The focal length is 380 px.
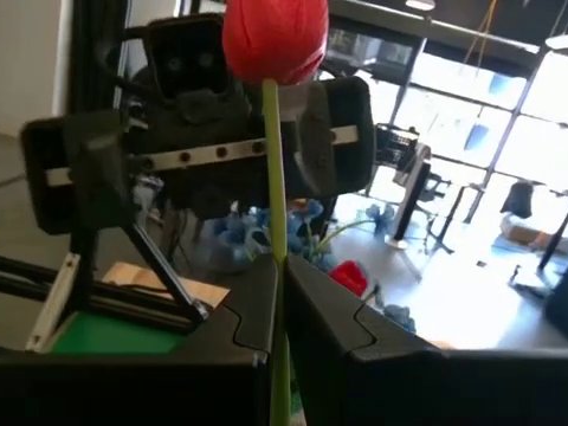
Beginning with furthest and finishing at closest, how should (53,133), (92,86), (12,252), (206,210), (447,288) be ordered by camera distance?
(447,288) → (12,252) → (92,86) → (206,210) → (53,133)

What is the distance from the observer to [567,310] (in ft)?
10.299

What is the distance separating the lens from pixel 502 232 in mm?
4822

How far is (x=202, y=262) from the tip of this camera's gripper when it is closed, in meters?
2.456

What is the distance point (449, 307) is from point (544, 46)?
10.761 feet

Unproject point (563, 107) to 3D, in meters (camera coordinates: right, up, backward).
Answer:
(3.159, 1.203, -4.590)

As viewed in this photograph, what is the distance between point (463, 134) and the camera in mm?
4745

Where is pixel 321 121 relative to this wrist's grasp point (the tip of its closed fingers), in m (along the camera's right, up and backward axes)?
(0.017, 0.063, -0.084)

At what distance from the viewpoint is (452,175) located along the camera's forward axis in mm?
4850

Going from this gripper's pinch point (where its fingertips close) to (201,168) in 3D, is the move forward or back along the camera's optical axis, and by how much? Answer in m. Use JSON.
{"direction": "forward", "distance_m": 0.096}

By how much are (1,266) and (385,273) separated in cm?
299.3

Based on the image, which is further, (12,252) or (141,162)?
(12,252)

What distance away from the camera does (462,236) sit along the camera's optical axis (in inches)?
187.96

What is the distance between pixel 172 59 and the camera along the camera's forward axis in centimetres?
21.2

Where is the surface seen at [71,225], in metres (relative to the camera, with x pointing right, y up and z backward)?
(-0.118, -0.007, -0.202)

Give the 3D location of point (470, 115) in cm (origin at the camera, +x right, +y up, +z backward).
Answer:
(217.6, 115.0, -467.8)

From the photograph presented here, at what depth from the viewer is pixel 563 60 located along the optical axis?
4.454 m

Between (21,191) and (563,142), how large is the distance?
222.67 inches

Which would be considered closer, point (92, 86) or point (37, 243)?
point (92, 86)

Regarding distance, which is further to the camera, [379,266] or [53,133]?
[379,266]

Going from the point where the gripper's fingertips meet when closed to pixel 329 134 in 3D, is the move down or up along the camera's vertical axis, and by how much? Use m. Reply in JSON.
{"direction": "up", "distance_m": 0.057}

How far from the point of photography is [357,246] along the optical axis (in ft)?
12.180

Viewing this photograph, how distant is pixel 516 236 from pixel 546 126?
4.303 feet

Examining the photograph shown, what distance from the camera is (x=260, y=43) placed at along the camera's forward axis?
115mm

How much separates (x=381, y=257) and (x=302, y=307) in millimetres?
3667

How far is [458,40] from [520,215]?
2157 mm

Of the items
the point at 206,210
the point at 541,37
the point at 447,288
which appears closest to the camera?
the point at 206,210
